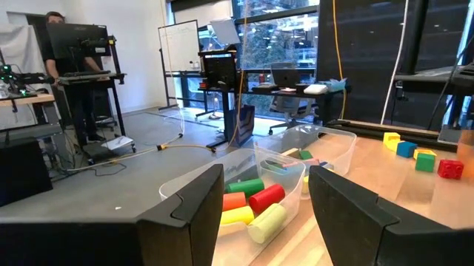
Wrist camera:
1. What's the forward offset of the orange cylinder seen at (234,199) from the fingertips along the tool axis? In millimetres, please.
around 226mm
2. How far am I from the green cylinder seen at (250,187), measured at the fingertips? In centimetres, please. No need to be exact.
around 31cm
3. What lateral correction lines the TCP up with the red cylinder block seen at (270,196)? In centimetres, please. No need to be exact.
right by 4cm
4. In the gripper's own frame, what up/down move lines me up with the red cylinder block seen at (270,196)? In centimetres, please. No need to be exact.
down by 17cm
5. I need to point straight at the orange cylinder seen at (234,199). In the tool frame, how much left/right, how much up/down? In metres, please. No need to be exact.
left by 0.02m, then down by 0.17m
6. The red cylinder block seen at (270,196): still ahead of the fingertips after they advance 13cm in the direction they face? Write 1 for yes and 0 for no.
1
